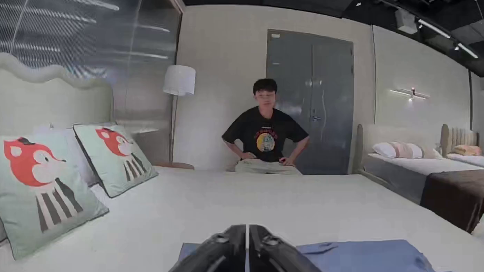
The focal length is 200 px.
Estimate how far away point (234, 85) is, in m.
2.765
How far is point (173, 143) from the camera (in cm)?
274.1
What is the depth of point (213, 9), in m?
2.627
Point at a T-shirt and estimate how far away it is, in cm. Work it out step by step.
Position in the image: (264, 136)
Opposite edges: (242, 113), (282, 153)
Span in pixels = √((282 - 242)² + (153 - 113)²) = 57 px
Real span ≈ 48.9 cm
Distance = focal length · real span / span in pixels = 200 · 48.9 / 57 = 171.6 cm
